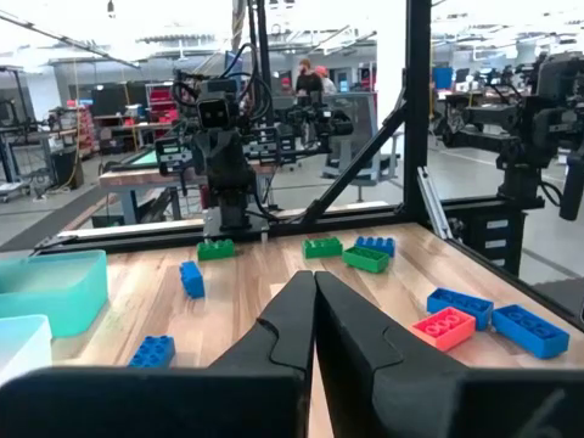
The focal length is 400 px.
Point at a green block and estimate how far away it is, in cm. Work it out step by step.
Location: (366, 259)
Opposite edges: (343, 252), (388, 265)
Size in the image = sqrt((388 - 343)**2 + (265 - 252)**2) = 47 px
Physical size ~ 6.9 cm
Distance from the camera = focal length * physical size / size in the image = 400 * 6.9 / 47 = 58.7 cm
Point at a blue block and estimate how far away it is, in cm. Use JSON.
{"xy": [522, 327], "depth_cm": 38.4}
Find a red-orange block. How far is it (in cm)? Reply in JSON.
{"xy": [444, 329], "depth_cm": 39.3}
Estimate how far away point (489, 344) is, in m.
0.395
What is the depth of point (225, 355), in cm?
6.3
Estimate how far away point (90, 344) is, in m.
0.449
